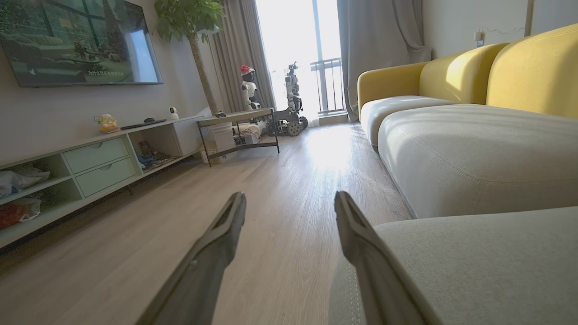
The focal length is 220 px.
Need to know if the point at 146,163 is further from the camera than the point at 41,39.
Yes

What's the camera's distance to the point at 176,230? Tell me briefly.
Close to 1.15 m.

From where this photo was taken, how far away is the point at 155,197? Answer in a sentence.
Its depth is about 1.69 m.

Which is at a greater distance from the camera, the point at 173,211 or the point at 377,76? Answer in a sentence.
I'd go with the point at 377,76.

